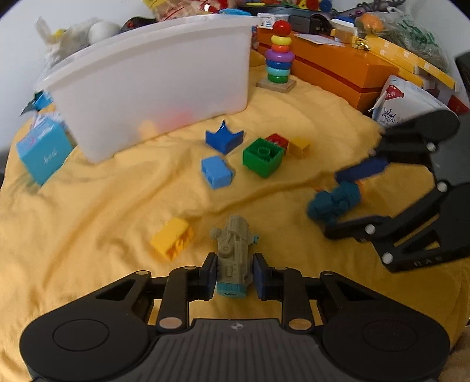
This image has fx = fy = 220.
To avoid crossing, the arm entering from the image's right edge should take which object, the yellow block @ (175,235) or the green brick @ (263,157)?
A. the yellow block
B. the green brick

B

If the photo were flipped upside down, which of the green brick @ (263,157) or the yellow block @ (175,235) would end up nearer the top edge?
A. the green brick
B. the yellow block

B

